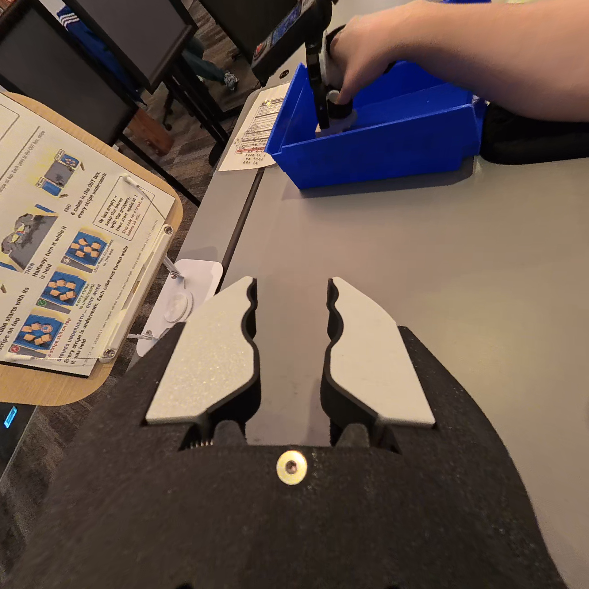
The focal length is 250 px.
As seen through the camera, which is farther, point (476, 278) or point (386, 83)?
point (386, 83)

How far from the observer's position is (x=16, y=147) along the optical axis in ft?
0.947

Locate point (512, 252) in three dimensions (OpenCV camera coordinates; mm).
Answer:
(250, -48, 284)

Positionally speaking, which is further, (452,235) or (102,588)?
(452,235)

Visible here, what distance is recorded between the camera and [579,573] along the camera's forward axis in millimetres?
187

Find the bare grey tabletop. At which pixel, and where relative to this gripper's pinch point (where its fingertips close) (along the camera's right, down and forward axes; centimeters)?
(414, 271), offset (15.9, -2.3, 18.2)

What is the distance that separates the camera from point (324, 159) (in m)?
0.388

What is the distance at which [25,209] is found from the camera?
291mm

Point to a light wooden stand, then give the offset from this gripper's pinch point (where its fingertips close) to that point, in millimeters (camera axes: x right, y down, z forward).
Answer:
(46, 388), offset (-300, 122, 156)

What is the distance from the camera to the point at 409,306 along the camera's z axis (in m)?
0.313

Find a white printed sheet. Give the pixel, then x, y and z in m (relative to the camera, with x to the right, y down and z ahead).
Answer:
(255, 130), at (-0.102, -0.423, 0.639)

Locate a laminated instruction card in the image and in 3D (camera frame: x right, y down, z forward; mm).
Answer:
(63,255), at (-290, -50, 311)

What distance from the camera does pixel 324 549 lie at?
40 mm

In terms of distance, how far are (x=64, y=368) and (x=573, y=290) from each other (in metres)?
0.578

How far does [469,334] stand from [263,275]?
12.27 inches

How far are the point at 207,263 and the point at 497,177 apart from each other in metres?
0.499

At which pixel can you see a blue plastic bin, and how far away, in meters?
[382,156], 0.355 meters

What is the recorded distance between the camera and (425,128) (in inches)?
11.72

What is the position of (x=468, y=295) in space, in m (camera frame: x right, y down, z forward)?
(0.203, 0.001, 0.288)

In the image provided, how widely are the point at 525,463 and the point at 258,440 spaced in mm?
284

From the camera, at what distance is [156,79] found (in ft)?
2.284

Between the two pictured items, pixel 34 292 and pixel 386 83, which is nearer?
pixel 34 292
